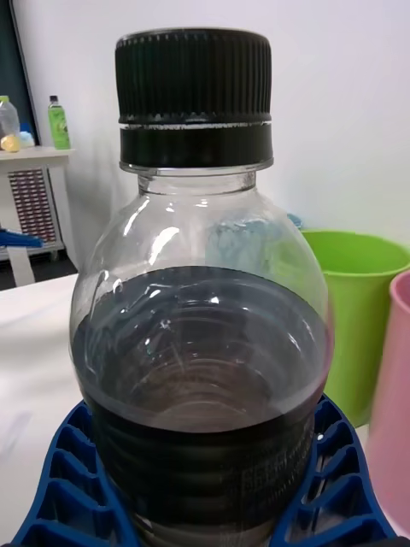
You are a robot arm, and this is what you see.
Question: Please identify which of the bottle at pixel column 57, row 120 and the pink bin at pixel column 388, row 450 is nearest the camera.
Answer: pink bin

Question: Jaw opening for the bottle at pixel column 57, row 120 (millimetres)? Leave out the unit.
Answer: 68

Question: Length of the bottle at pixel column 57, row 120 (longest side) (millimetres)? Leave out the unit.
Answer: 208

